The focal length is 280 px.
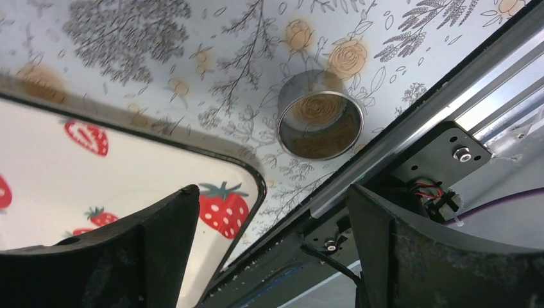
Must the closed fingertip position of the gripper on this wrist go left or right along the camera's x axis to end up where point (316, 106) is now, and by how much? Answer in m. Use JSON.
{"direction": "right", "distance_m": 0.034}

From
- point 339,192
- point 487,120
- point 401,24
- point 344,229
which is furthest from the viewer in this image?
point 344,229

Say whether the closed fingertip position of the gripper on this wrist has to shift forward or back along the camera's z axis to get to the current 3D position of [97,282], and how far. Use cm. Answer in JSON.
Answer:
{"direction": "back", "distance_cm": 8.4}

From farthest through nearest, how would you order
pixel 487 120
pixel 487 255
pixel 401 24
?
pixel 487 120 → pixel 401 24 → pixel 487 255

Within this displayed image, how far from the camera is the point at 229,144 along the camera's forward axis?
0.241 m

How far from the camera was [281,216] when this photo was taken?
312 millimetres

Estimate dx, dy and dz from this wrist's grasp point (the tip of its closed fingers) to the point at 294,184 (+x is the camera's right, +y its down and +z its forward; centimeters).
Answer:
(2.0, 0.9, 12.9)

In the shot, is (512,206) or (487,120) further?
(512,206)

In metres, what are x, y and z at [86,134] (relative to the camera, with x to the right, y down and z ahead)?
(-0.155, -0.019, 0.227)

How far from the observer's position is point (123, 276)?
7.7cm

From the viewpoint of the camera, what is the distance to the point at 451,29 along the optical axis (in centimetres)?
18.4

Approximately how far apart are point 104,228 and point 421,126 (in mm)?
237

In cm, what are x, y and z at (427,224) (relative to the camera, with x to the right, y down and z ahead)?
(5.0, 2.2, 9.1)

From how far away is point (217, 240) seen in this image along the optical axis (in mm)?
337

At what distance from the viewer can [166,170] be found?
25.7 centimetres

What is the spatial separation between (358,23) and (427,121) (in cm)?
10.7

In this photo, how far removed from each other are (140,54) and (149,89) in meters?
0.026

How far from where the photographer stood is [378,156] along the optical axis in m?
0.256

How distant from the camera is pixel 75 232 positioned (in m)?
0.315

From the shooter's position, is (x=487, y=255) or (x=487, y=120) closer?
(x=487, y=255)

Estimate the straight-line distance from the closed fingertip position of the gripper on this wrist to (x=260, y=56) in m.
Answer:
0.098

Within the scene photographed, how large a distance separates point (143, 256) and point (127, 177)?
198 millimetres

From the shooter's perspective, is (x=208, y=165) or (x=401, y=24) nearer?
(x=401, y=24)

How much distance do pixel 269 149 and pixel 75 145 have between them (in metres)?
0.166

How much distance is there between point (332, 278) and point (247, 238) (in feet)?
0.531

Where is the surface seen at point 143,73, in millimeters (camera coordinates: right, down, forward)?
(-93, -60, 196)

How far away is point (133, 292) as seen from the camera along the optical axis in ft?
0.270
